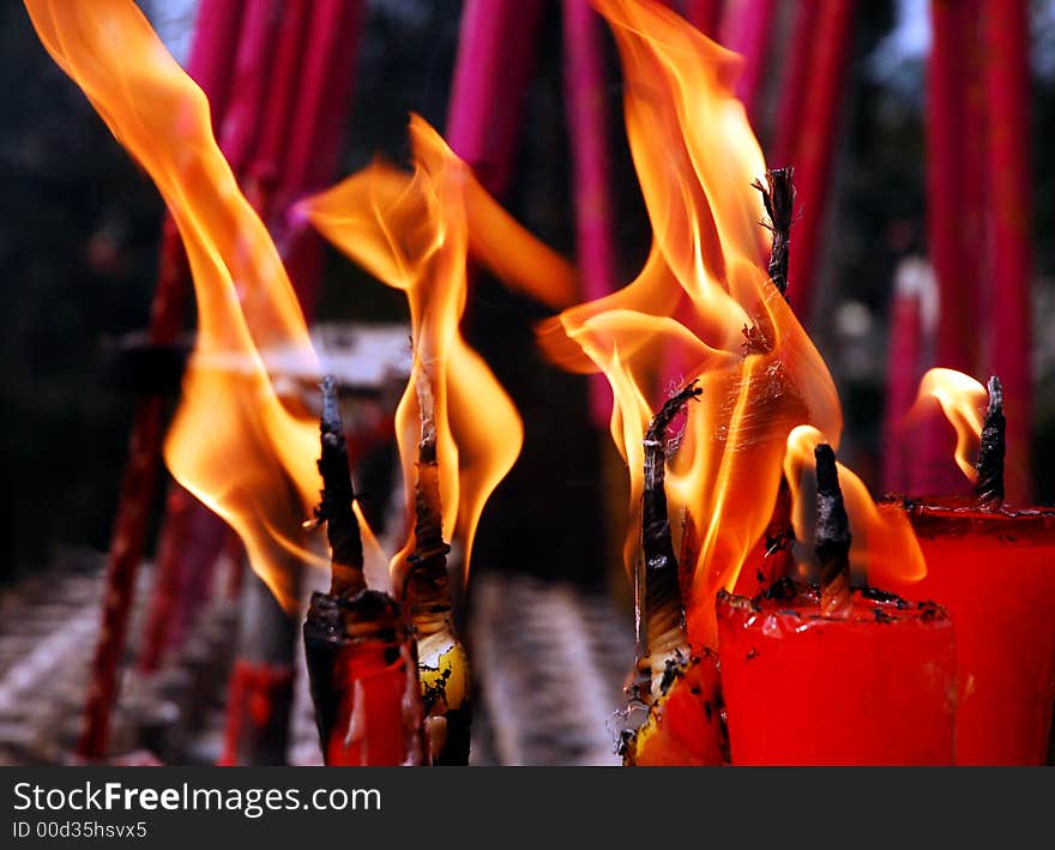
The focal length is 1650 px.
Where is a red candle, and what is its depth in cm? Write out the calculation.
Position in the image: (836, 680)
Opposite edges: (723, 668), (953, 694)
Size in pixels = √((953 − 723)² + (694 − 668)²) = 231 px
Actual size ≈ 5.0 cm
Depth = focal length × actual size ÷ size in pixels = 1650 × 5.0 ÷ 231 = 35.7 cm
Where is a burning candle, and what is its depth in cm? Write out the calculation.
Position in the image: (359, 636)
Opposite edges: (323, 384), (377, 761)
Size in pixels = √((377 − 323)² + (761 − 384)²) = 381 px
Actual size ≈ 8.5 cm
Depth = focal length × actual size ÷ size in pixels = 1650 × 8.5 ÷ 381 = 36.8 cm
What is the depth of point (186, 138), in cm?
49.2
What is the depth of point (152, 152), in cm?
49.6
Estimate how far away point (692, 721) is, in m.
0.390
